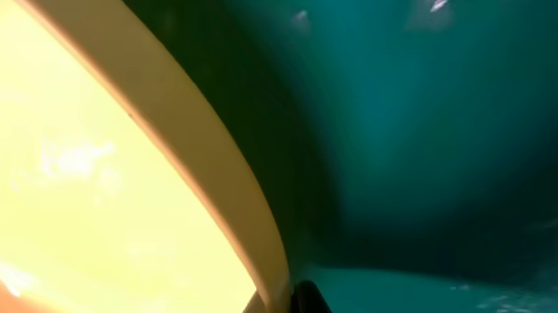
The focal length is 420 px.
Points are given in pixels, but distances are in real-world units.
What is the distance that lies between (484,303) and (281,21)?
0.225 ft

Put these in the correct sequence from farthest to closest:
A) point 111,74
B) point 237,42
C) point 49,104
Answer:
point 49,104
point 237,42
point 111,74

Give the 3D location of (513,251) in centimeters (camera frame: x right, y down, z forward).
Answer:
(4.3, 1.7, 7.6)

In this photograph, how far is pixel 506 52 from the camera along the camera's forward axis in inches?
2.37

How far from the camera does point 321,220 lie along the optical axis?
95 millimetres

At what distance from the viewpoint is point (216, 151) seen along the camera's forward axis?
0.075 metres

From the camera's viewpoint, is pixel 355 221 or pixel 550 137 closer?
pixel 550 137

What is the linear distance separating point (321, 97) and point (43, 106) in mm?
73

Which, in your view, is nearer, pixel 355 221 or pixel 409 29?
pixel 409 29

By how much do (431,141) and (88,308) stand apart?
0.518ft

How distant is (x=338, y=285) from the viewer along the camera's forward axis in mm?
103

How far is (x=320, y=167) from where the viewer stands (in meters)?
0.087

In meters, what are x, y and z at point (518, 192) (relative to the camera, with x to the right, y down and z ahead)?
(0.040, 0.006, 0.070)

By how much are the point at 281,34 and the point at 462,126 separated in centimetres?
3.5

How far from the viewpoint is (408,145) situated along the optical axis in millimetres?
74

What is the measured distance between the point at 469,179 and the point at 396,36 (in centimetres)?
2.8

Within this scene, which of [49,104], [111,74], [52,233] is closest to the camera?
[111,74]

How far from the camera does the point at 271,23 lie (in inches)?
2.98

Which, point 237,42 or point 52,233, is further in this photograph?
point 52,233

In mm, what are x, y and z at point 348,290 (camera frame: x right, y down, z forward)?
(17, 33, 103)

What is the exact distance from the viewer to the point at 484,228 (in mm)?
76

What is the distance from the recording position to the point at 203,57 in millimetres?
87
